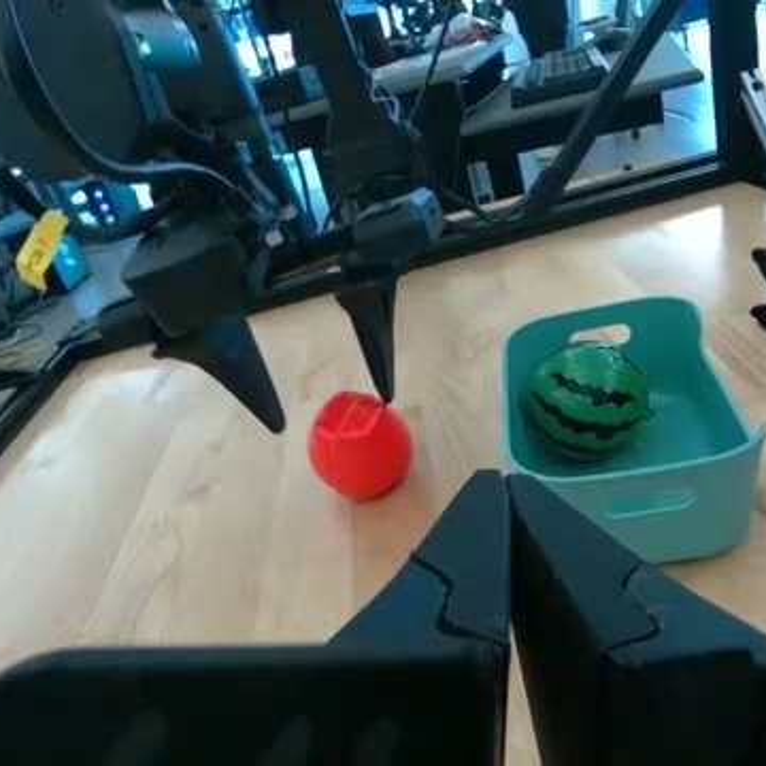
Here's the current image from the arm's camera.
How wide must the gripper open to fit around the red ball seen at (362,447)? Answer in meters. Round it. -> 0.06 m
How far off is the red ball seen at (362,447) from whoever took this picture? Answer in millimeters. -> 361 mm
